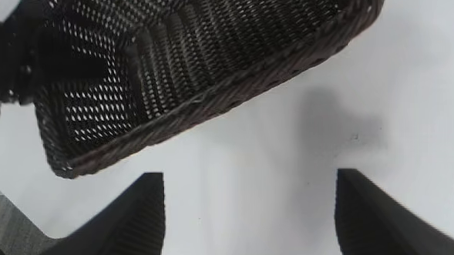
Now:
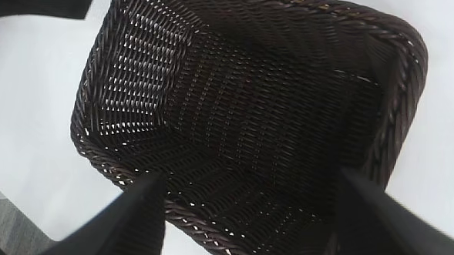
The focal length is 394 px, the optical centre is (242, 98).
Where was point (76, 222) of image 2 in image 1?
[73, 218]
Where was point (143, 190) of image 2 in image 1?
on the gripper
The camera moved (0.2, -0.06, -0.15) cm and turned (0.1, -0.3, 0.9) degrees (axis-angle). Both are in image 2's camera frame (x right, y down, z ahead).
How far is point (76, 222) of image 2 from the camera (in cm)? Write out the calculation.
In image 1: (73, 218)
Lens distortion: small
With the camera's turn undone = (73, 218) rotated by (-0.1, 0.3, -0.9) degrees = (77, 221)
Parallax in x = 77 - 76 = 1 px, too small to triangulate
Depth by eye ≈ 48.2 cm
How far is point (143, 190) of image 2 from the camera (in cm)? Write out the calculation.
In image 1: it moves with the camera, so can't triangulate
Depth by eye ≈ 10.4 cm
